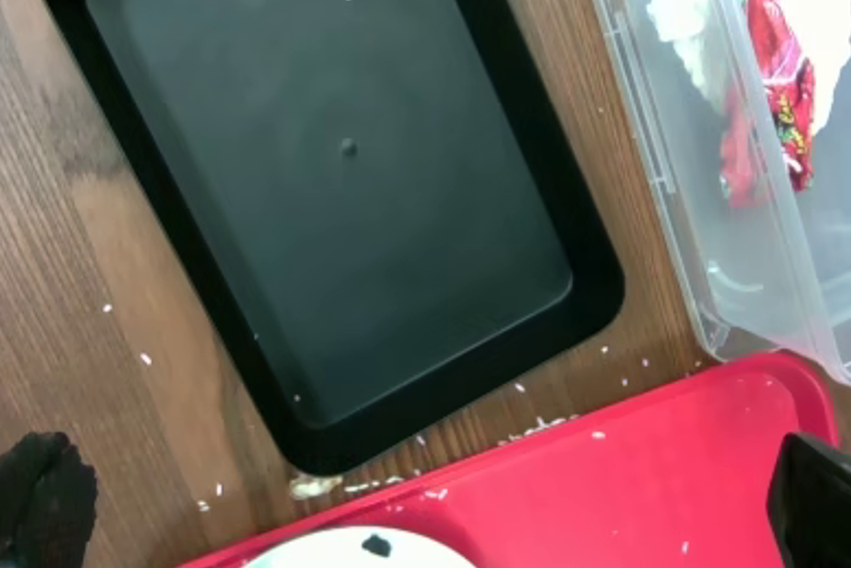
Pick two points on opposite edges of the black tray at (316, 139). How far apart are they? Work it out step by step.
True span ≈ 19.6 cm
Opposite edges: (159, 218), (520, 37)
Span in the image = √((520 - 159)² + (218 - 37)²) = 404 px
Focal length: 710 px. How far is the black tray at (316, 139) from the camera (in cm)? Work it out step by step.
Depth = focal length × true span / span in the image = 710 × 19.6 / 404 = 34.4 cm
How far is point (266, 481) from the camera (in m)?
0.358
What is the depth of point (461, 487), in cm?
38.1
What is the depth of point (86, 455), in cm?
33.8
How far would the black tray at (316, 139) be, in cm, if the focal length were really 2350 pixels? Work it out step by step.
Depth = focal length × true span / span in the image = 2350 × 19.6 / 404 = 114.0 cm
